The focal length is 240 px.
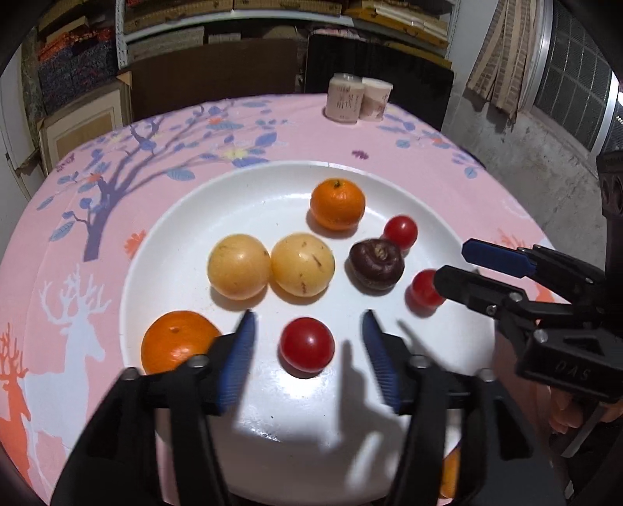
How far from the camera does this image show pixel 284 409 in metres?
0.118

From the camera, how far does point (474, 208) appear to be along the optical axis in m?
0.271

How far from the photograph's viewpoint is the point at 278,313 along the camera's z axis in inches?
6.10

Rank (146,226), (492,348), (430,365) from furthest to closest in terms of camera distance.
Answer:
(146,226) > (492,348) > (430,365)

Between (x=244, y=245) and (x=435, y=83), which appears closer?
(x=244, y=245)

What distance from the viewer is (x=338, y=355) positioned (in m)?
0.142

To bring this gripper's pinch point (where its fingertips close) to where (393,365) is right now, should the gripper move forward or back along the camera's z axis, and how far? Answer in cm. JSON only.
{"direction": "back", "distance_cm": 5.5}

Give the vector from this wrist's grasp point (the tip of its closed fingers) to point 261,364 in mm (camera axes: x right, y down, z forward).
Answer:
(-28, 31, 2)

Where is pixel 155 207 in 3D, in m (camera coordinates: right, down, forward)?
(-0.158, -0.051, 0.210)

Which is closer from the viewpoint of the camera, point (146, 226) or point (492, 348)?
point (492, 348)

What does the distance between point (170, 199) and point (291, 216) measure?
134mm

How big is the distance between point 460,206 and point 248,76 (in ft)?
3.678

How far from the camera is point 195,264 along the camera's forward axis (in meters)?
0.163

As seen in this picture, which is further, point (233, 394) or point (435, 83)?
point (435, 83)

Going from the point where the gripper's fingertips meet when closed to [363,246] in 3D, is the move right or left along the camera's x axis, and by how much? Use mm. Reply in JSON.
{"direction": "right", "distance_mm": 41}

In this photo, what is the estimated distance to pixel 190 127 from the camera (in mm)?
338

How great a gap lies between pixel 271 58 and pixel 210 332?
1.243m

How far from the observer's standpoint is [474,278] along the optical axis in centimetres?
10.0

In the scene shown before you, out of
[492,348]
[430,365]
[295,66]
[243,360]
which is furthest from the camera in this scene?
[295,66]

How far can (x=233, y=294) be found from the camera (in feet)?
0.454

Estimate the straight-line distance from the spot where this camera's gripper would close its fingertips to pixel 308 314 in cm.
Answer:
2.7

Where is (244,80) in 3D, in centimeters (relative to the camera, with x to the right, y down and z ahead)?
(-30.5, -84.8, 89.5)

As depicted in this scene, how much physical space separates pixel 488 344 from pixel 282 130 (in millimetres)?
377

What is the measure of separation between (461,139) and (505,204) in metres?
1.395

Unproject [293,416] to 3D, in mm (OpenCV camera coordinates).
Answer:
(-8, 92, 115)

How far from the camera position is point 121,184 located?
0.755 ft

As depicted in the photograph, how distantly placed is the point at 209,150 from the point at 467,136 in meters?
1.644
